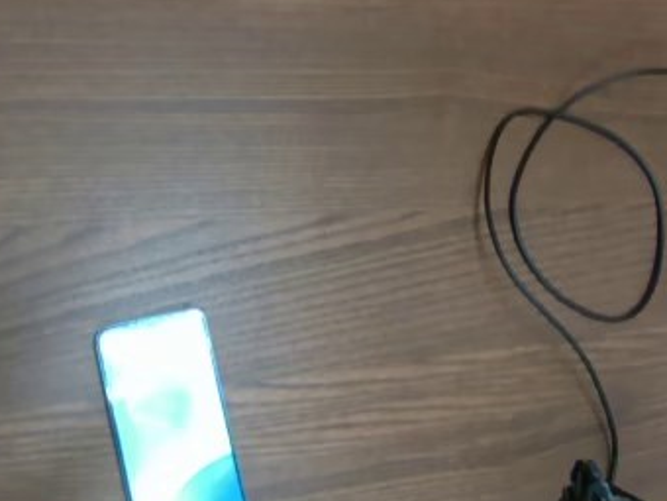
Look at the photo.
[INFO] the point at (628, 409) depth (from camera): 58.3cm
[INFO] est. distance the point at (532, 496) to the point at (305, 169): 32.0cm
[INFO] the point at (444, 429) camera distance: 50.5cm
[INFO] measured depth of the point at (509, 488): 51.9cm
